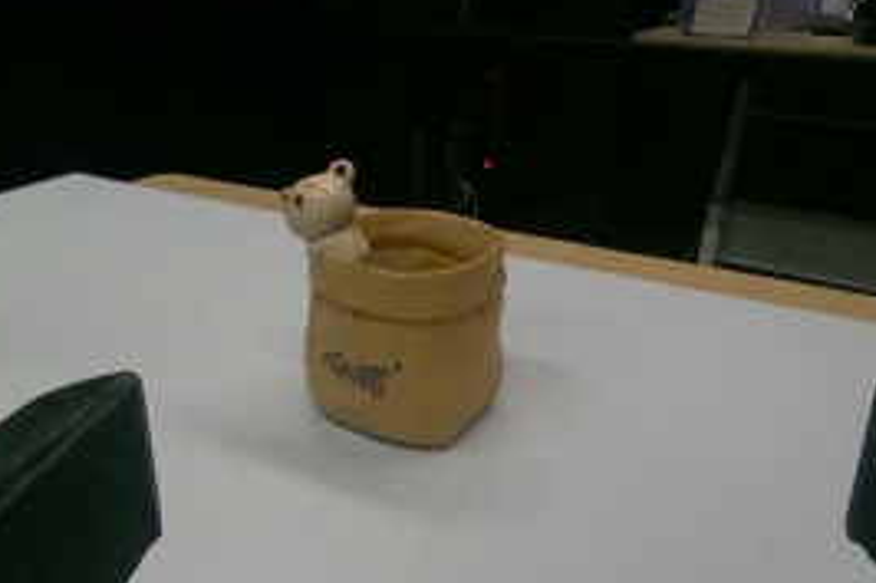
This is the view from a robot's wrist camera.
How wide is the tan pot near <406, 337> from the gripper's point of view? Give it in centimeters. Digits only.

7.4

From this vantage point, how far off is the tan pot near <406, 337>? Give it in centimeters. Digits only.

26.3

